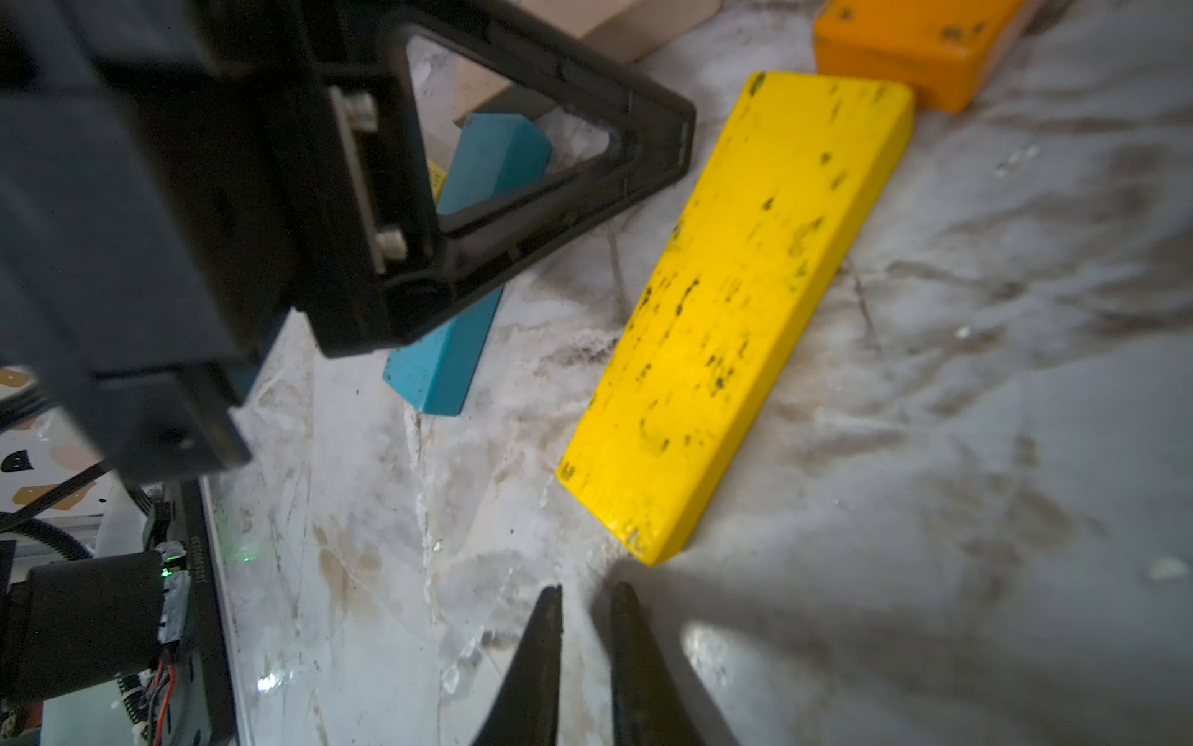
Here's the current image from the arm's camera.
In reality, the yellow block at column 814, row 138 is 3.0 cm wide.
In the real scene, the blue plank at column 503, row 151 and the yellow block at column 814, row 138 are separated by 8.6 cm, point to point.
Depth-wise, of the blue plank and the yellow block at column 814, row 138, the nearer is the yellow block.
